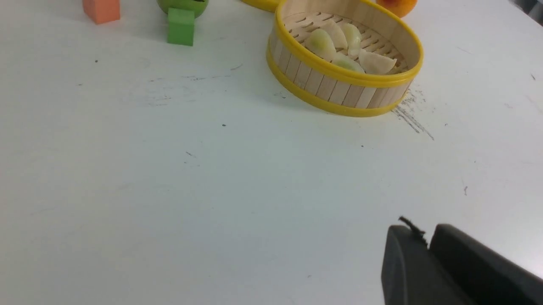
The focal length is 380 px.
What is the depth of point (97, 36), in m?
0.509
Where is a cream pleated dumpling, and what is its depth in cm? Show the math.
Position in the image: (376, 64)
Edge pixels: (358, 59), (391, 69)
Span in pixels = sqrt((391 - 358)**2 + (69 - 59)**2) = 34 px
True span ~ 5.1 cm
Depth = focal length * true span / span in pixels = 380 * 5.1 / 34 = 57.0 cm
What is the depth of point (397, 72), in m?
0.564
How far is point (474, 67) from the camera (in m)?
0.707
